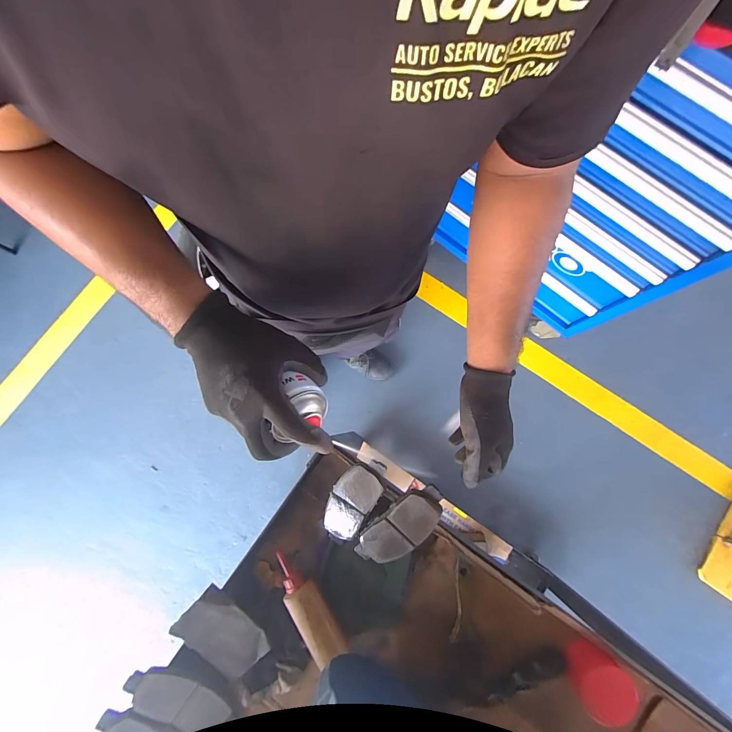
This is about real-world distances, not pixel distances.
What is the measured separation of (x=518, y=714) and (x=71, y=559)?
162.0cm

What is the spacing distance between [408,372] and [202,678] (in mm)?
1085

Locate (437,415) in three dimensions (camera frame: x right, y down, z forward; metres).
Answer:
(0.280, 0.193, 1.344)

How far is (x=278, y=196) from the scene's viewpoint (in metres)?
0.232

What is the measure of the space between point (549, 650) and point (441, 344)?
105.5cm

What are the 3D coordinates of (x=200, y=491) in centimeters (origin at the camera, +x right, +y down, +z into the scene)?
(-60.7, 46.0, 126.5)

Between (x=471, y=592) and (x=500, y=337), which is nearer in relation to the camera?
(x=500, y=337)

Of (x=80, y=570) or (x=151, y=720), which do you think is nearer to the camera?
(x=151, y=720)

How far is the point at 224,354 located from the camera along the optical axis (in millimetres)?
301

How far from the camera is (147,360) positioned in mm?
1345

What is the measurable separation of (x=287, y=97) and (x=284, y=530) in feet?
1.646

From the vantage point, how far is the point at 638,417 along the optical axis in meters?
1.318

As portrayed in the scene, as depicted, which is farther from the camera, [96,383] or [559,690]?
[96,383]

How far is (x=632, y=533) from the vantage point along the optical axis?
1.308 m

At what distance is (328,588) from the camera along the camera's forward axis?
47.9cm

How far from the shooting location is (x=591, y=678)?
0.435 m

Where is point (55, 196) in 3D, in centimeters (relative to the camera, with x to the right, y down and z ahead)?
(-25.6, -14.0, 28.4)

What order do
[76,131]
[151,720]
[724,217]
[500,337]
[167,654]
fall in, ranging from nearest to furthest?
[76,131] → [500,337] → [151,720] → [724,217] → [167,654]

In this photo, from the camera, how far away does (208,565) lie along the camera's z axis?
122.0cm

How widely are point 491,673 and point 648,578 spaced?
1259mm

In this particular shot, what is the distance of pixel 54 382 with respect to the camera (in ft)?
4.349

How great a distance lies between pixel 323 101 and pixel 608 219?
0.835m

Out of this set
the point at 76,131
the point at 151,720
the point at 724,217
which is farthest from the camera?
the point at 724,217
